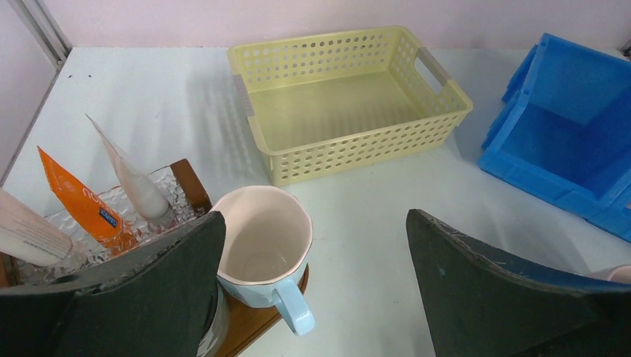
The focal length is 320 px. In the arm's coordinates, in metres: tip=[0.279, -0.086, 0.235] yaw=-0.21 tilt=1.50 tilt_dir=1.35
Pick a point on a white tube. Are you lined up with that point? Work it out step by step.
White tube: pixel (33, 241)
Where the gripper would land, going straight down: (304, 288)
Offset right in the image: about -0.219 m
Offset up in the image: about 0.037 m
Image right, in the arm's axes = (cos(yaw), sin(yaw)) = (cos(-0.21), sin(-0.21)) = (0.978, -0.208)
Image up, in the arm's axes = (-sin(yaw), cos(yaw)) = (0.208, 0.978)
Move = offset right * image right + offset up * image up = -0.219 * (0.978, -0.208) + 0.037 * (0.208, 0.978) = (-0.206, 0.082) m
Target = tip + move = (0.279, -0.086) + (-0.206, 0.082) = (0.073, -0.004) m
Length of the move = sqrt((-0.206)^2 + 0.082^2) = 0.222 m
Lined up (within 0.02 m)? 0.222 >= 0.02, so no
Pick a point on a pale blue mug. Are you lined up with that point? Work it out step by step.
Pale blue mug: pixel (268, 221)
Where the gripper would land, going straight down: (304, 288)
Offset right in the image: about -0.033 m
Offset up in the image: about 0.065 m
Image right, in the arm's axes = (cos(yaw), sin(yaw)) = (cos(-0.21), sin(-0.21)) = (0.978, -0.208)
Image up, in the arm's axes = (-sin(yaw), cos(yaw)) = (0.208, 0.978)
Move = offset right * image right + offset up * image up = -0.033 * (0.978, -0.208) + 0.065 * (0.208, 0.978) = (-0.019, 0.070) m
Target = tip + move = (0.279, -0.086) + (-0.019, 0.070) = (0.260, -0.016) m
Length of the move = sqrt((-0.019)^2 + 0.070^2) = 0.073 m
Lined up (within 0.02 m)? 0.073 >= 0.02, so no
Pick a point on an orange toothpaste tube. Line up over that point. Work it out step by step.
Orange toothpaste tube: pixel (101, 222)
Where the gripper would land, going straight down: (304, 288)
Offset right in the image: about -0.181 m
Offset up in the image: about 0.063 m
Image right, in the arm's axes = (cos(yaw), sin(yaw)) = (cos(-0.21), sin(-0.21)) = (0.978, -0.208)
Image up, in the arm's axes = (-sin(yaw), cos(yaw)) = (0.208, 0.978)
Move = offset right * image right + offset up * image up = -0.181 * (0.978, -0.208) + 0.063 * (0.208, 0.978) = (-0.164, 0.099) m
Target = tip + move = (0.279, -0.086) + (-0.164, 0.099) = (0.115, 0.013) m
Length of the move = sqrt((-0.164)^2 + 0.099^2) = 0.192 m
Lined up already (within 0.02 m)? 0.192 >= 0.02, so no
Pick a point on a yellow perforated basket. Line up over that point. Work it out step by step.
Yellow perforated basket: pixel (347, 111)
Where the gripper would land, going straight down: (304, 288)
Offset right in the image: about 0.067 m
Offset up in the image: about 0.322 m
Image right, in the arm's axes = (cos(yaw), sin(yaw)) = (cos(-0.21), sin(-0.21)) = (0.978, -0.208)
Image up, in the arm's axes = (-sin(yaw), cos(yaw)) = (0.208, 0.978)
Move = offset right * image right + offset up * image up = 0.067 * (0.978, -0.208) + 0.322 * (0.208, 0.978) = (0.133, 0.301) m
Target = tip + move = (0.279, -0.086) + (0.133, 0.301) = (0.412, 0.215) m
Length of the move = sqrt(0.133^2 + 0.301^2) = 0.329 m
Lined up already (within 0.02 m)? 0.329 >= 0.02, so no
